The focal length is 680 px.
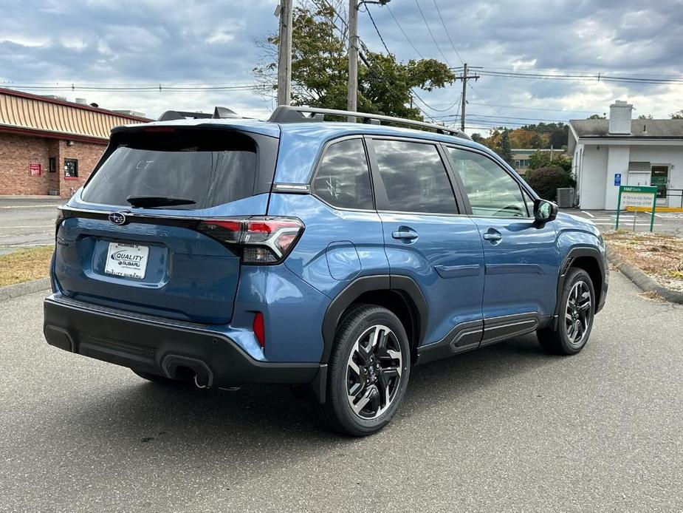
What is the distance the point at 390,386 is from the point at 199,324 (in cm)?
131

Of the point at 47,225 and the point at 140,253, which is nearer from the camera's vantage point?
the point at 140,253

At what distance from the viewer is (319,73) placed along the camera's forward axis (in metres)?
36.6

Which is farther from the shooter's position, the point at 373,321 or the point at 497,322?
the point at 497,322

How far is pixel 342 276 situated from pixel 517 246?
6.36 feet

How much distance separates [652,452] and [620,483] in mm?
540

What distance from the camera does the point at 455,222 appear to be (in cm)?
455

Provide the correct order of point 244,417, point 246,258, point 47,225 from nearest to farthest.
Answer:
1. point 246,258
2. point 244,417
3. point 47,225

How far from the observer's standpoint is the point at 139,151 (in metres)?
3.99

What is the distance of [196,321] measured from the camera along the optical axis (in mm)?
3490

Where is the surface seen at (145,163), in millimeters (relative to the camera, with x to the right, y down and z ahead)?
(-1132, -534, 3893)

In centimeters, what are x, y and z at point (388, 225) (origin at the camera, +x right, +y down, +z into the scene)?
(28, -18, 402)

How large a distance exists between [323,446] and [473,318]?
1477mm

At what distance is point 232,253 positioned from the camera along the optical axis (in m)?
3.37

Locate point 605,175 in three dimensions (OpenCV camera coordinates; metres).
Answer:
(15.10, -4.63, 38.69)

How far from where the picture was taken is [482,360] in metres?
5.84

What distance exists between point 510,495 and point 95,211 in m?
2.70

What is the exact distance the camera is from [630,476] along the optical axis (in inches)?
137

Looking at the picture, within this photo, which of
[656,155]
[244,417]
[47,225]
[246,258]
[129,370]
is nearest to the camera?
[246,258]

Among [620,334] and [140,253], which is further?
[620,334]

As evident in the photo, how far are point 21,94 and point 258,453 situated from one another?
118 ft

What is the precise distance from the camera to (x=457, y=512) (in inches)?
121

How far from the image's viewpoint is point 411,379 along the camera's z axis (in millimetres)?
5203
